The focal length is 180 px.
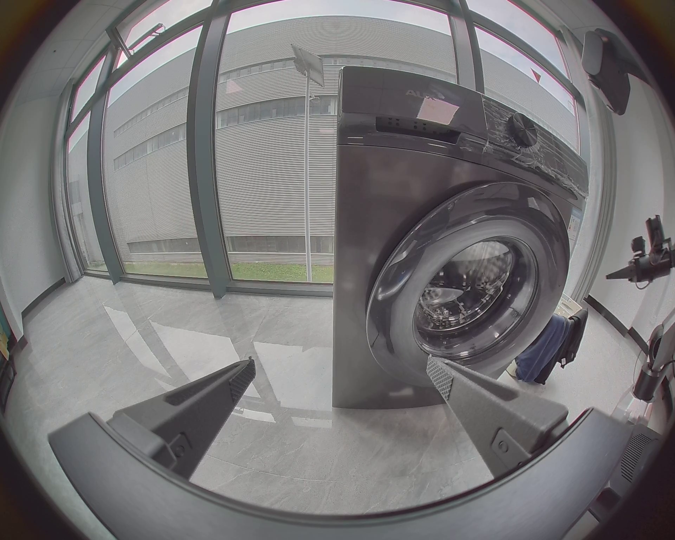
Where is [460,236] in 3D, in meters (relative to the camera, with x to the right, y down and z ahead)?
(0.180, -0.049, 0.234)

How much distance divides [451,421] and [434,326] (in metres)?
0.40

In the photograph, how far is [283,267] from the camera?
1.14 metres

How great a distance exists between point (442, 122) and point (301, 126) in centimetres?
87.7

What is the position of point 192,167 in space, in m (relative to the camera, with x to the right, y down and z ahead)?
(-0.771, -0.544, 0.737)

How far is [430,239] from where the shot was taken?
0.23 metres

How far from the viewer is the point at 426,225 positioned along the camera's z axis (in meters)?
0.22

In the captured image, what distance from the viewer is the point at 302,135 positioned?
31.79 inches

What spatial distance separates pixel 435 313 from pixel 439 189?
0.31 metres

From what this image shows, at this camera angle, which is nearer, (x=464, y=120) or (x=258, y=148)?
(x=464, y=120)

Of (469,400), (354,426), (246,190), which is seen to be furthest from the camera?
(246,190)

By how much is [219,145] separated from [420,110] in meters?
1.13

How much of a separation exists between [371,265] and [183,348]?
97.4cm

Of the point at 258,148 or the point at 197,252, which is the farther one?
the point at 197,252

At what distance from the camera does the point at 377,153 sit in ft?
0.70

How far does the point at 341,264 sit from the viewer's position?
29.3 centimetres

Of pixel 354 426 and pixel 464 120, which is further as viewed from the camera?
pixel 354 426

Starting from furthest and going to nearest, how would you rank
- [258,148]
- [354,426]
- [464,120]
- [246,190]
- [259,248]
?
[259,248]
[246,190]
[258,148]
[354,426]
[464,120]

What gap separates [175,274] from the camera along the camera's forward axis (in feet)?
3.90

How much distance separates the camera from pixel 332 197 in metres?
0.95

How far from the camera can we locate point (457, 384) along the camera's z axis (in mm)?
64

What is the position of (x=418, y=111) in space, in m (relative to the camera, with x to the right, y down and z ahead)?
(0.105, -0.204, 0.178)

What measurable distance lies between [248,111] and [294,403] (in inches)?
54.42
